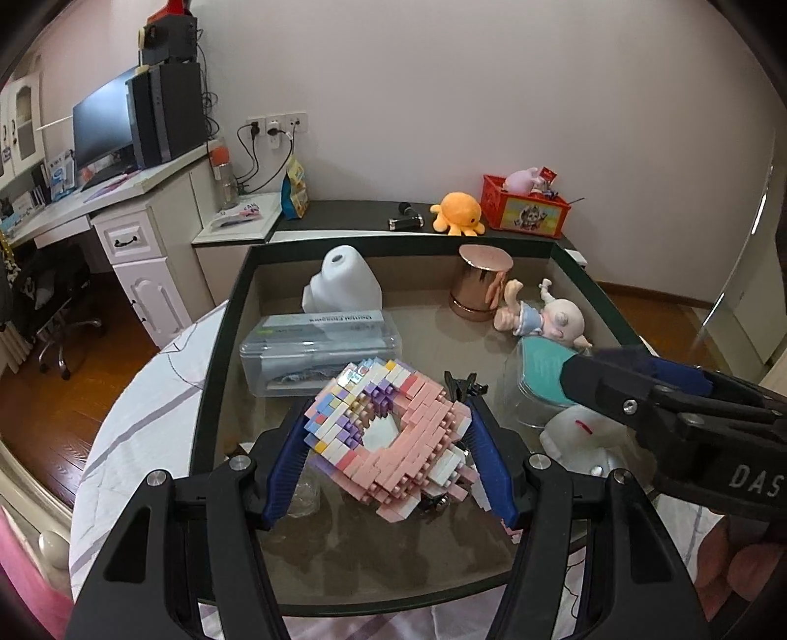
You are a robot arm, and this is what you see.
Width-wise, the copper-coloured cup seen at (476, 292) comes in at 3.9 cm.
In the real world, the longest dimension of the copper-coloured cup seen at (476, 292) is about 6.3 cm.
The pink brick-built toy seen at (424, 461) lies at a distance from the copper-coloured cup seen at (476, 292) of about 16.6 cm.
